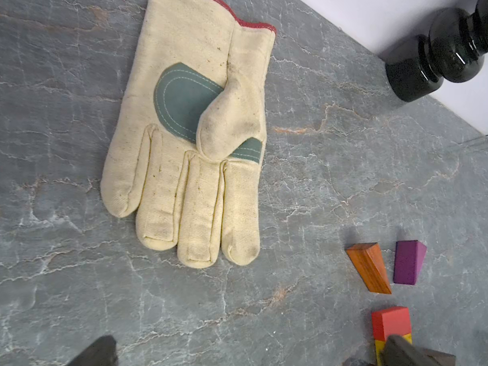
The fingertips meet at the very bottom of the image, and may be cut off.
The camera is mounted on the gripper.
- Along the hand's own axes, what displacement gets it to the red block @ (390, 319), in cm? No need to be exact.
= 18 right, 19 down, 17 forward
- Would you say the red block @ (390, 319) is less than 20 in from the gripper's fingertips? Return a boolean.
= True
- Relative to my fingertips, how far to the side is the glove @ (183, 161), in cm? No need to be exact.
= 5 left
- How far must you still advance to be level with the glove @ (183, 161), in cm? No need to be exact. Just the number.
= 16
